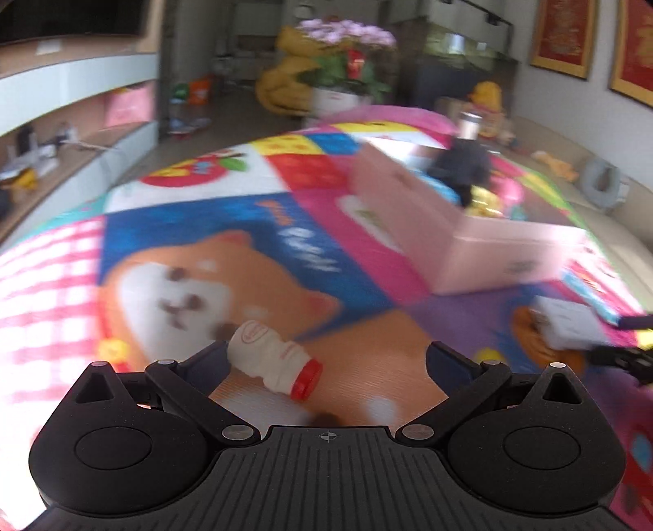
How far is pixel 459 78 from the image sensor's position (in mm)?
1884

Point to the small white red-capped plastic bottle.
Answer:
(274, 364)

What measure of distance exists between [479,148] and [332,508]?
0.373 m

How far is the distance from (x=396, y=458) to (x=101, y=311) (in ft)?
0.623

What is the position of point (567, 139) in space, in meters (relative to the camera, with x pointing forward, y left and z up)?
(1.449, -1.628, 0.877)

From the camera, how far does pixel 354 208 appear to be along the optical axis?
1.044 feet

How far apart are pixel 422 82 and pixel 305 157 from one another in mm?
2092

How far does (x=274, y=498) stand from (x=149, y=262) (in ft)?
0.678

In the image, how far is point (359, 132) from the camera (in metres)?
0.548

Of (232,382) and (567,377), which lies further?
(232,382)

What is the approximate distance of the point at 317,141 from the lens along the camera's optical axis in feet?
1.536

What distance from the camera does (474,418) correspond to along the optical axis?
0.061 meters

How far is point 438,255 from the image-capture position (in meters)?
0.219

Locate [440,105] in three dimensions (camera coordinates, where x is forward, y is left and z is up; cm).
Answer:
(192.3, -84.4, 121.4)

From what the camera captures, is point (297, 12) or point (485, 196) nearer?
point (485, 196)

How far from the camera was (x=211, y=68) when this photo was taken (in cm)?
414.1

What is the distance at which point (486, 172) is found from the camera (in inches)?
11.79

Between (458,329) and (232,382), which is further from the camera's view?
(458,329)
